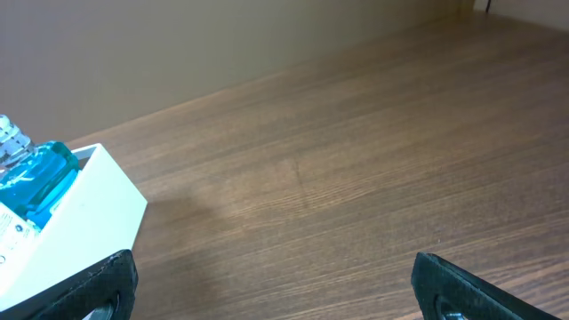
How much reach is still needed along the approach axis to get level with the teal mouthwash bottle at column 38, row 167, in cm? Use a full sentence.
Projected onto the approach axis, the distance from the fingertips to the teal mouthwash bottle at column 38, row 167 comes to 15.2 centimetres.
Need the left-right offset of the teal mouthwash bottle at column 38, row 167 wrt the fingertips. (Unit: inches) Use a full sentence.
The lateral shift required before the jaws line up with the teal mouthwash bottle at column 38, row 167 is 8.5 inches left.
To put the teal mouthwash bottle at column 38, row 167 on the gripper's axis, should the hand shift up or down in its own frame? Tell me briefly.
Go down.
